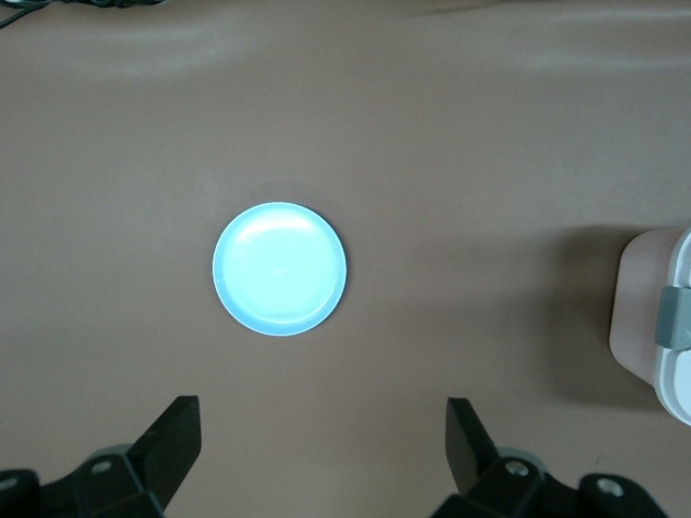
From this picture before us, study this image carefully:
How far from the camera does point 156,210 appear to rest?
1.950 ft

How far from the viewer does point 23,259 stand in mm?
607

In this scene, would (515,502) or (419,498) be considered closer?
(515,502)

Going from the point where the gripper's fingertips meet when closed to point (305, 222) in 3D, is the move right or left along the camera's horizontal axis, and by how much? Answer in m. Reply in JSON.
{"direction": "left", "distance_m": 0.051}

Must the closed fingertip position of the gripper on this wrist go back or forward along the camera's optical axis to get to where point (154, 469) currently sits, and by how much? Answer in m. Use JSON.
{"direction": "back", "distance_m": 0.047}

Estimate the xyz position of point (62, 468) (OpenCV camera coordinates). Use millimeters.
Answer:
(-436, 312, 630)

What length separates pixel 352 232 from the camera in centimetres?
58.7

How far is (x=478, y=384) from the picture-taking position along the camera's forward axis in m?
0.597

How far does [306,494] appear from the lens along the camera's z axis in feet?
2.033

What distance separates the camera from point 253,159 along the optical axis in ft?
1.916

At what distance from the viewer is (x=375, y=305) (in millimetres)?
594

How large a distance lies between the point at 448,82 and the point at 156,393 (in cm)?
61.0

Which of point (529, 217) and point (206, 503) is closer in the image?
point (529, 217)

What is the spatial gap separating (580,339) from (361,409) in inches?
12.87

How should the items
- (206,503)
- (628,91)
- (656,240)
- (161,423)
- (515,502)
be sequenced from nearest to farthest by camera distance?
(515,502) < (161,423) < (656,240) < (628,91) < (206,503)

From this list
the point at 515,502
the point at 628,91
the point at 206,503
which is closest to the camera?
the point at 515,502

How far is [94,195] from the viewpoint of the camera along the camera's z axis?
23.44 inches

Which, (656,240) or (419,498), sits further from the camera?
(419,498)

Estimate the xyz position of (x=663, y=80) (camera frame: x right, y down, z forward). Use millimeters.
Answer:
(421, -246, 556)

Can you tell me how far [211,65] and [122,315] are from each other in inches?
14.93

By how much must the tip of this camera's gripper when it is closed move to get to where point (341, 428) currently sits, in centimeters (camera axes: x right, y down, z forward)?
(0.0, 17.9, 44.5)

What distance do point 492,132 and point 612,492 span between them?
54.7 cm

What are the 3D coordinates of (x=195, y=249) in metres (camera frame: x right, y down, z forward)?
(-0.219, -0.020, 0.597)

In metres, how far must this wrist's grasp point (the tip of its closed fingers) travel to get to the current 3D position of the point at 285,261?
0.437

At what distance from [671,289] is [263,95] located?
0.541 m

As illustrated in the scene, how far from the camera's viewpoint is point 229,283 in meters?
0.592

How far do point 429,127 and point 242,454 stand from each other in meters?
0.543
